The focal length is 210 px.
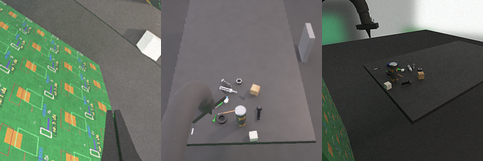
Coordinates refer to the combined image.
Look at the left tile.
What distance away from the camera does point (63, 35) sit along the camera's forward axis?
1.188 m

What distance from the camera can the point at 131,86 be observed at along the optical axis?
141.9 cm

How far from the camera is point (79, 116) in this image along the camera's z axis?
2.481 feet

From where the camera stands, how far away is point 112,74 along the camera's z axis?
1355 mm

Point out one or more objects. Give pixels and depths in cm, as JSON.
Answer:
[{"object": "cube", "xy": [151, 45], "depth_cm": 36.9}]

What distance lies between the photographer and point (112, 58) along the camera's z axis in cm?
129.2
